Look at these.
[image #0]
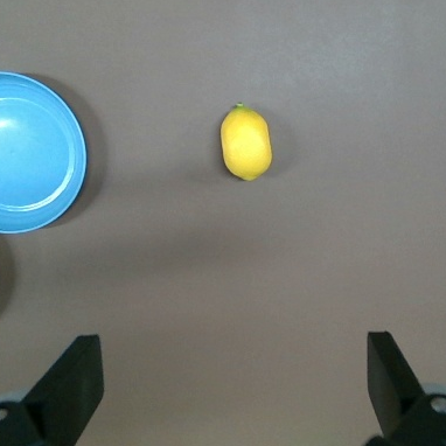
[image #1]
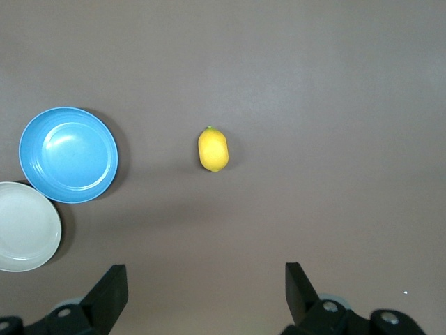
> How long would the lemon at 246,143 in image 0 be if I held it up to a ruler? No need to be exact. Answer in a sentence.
The physical length of the lemon at 246,143 in image 0 comes to roughly 4 inches.
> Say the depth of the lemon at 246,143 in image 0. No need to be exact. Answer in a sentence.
The depth of the lemon at 246,143 in image 0 is 20 inches.
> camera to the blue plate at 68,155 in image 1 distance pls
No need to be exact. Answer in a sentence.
Relative to the camera, the blue plate at 68,155 in image 1 sits at a depth of 22 inches.
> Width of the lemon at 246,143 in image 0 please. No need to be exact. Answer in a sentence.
The estimated width of the lemon at 246,143 in image 0 is 2 inches.
